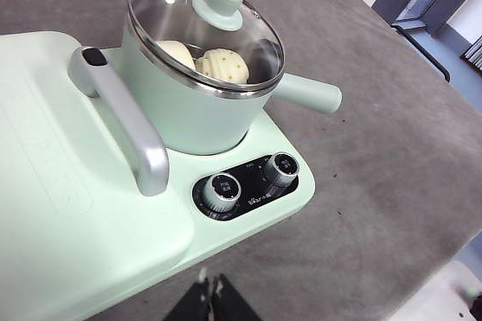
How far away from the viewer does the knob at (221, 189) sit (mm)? Somewhere near 357 mm.
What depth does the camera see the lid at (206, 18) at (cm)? Approximately 33.9 cm.
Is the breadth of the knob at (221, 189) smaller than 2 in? yep
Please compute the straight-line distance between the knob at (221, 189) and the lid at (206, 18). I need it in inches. I'd say 5.9 in.
